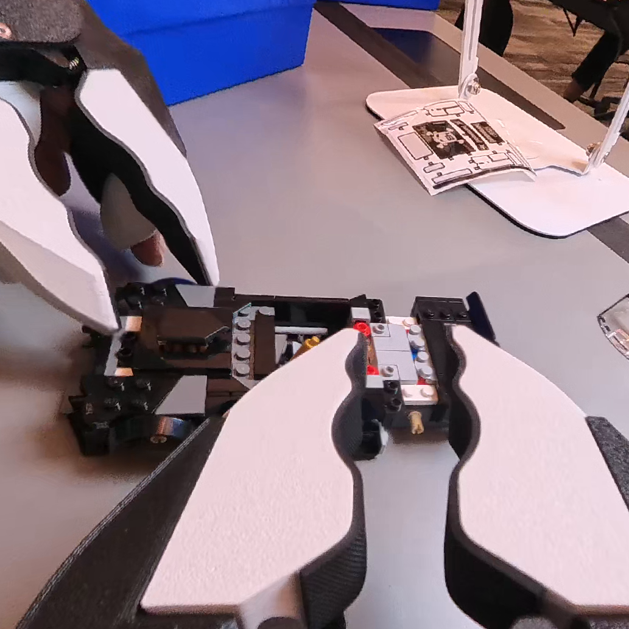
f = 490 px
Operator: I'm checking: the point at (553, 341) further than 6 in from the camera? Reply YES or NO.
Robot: YES
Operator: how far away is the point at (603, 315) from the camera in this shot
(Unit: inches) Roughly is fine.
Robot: 11 in
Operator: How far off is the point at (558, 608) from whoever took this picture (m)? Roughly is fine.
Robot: 0.05 m
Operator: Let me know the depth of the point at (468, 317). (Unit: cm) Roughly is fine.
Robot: 22 cm
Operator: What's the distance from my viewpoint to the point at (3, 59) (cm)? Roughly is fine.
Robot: 21 cm
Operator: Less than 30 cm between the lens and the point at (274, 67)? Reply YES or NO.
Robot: NO
